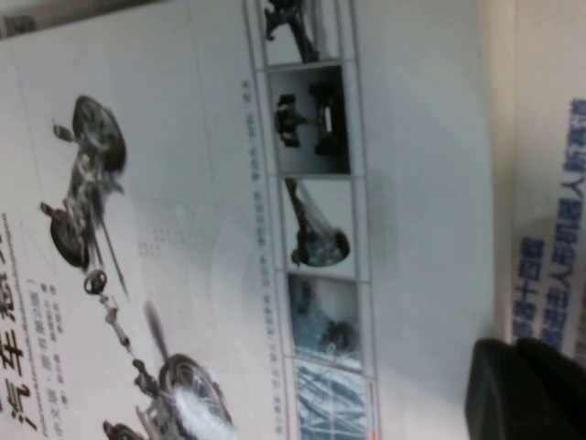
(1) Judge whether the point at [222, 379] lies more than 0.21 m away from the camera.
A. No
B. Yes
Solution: A
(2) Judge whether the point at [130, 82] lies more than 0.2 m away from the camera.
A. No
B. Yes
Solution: A
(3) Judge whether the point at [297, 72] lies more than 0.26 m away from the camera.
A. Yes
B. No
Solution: B
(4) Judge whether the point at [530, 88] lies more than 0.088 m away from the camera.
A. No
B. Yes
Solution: B
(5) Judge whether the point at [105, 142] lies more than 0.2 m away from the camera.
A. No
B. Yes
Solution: A
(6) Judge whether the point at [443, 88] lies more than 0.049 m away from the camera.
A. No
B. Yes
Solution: B
